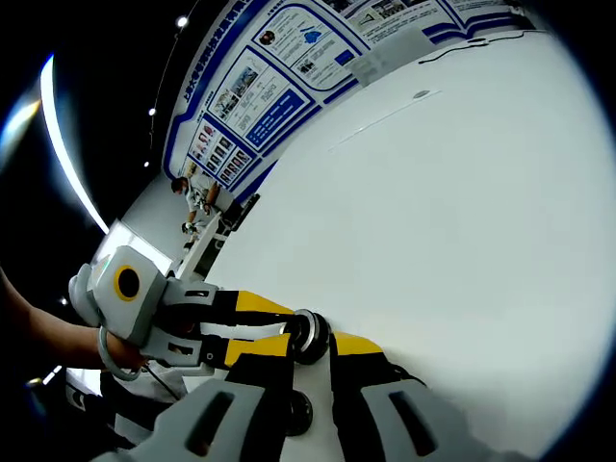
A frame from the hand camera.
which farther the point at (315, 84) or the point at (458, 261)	the point at (315, 84)
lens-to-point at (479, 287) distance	8 centimeters
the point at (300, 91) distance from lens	180 centimeters
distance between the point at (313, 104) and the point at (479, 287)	236 centimeters
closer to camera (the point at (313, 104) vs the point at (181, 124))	the point at (313, 104)
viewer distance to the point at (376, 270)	15 centimeters
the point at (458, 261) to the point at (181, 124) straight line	375 centimeters
